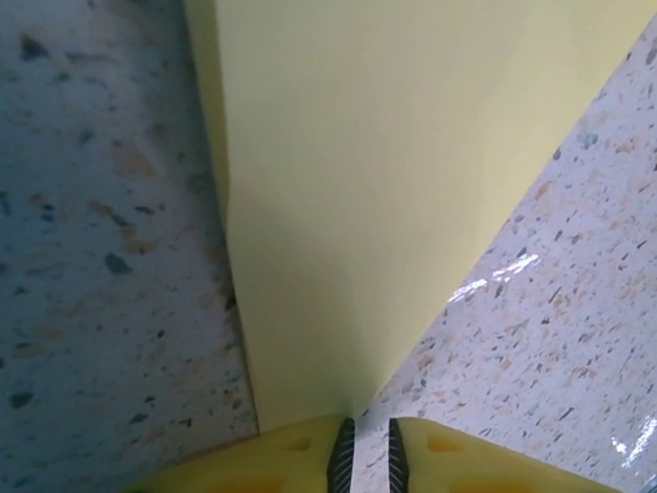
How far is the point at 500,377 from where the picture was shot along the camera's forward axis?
0.370ft

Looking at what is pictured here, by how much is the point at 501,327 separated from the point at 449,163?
44 millimetres

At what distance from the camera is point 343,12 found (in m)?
0.058

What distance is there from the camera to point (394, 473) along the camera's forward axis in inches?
3.41

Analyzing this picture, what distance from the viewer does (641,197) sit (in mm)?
109

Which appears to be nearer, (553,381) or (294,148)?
(294,148)

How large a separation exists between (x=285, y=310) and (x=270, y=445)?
0.068ft

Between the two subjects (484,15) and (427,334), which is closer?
(484,15)

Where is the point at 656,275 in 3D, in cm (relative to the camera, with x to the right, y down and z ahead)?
(8.6, 0.8, 13.0)

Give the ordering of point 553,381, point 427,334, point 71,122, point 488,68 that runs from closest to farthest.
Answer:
point 71,122 < point 488,68 < point 427,334 < point 553,381

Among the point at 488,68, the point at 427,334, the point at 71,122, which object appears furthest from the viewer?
the point at 427,334

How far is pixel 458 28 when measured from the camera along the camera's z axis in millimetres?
66

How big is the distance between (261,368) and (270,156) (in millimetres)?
32

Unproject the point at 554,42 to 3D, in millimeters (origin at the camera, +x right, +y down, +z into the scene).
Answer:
(34, -31, 76)

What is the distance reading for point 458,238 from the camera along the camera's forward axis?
8.5 centimetres

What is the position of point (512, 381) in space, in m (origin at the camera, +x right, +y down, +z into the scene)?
(0.042, 0.031, 0.116)

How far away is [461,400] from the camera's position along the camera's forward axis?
109 mm

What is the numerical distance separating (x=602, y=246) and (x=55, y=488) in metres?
0.108

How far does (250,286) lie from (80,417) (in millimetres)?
26

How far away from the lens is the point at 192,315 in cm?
6.7

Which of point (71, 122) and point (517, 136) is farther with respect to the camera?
point (517, 136)

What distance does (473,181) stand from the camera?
0.080 m

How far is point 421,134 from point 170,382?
4.7cm
